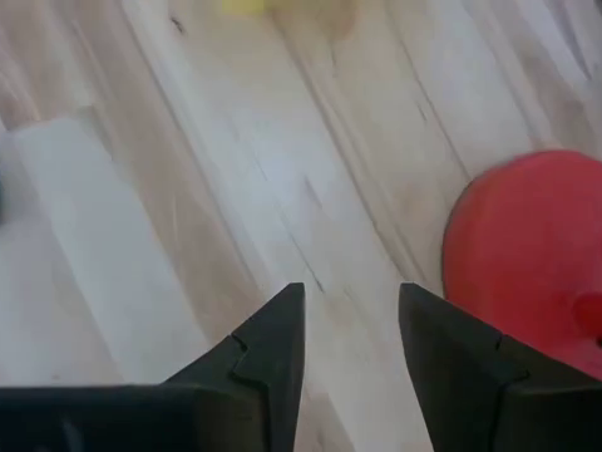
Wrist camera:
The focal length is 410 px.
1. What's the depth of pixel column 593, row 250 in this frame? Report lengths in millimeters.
The range from the camera to pixel column 593, row 250 is 233 millimeters.
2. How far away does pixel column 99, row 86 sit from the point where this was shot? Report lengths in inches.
Seen from the camera, pixel column 99, row 86 lies at a depth of 8.7 inches.
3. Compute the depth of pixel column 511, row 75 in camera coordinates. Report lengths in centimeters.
Pixel column 511, row 75 sits 27.2 centimeters from the camera.
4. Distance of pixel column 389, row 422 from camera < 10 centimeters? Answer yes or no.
no
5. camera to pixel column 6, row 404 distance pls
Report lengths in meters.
Seen from the camera, pixel column 6, row 404 lies at a depth of 0.036 meters.
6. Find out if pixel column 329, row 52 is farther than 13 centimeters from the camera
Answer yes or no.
yes
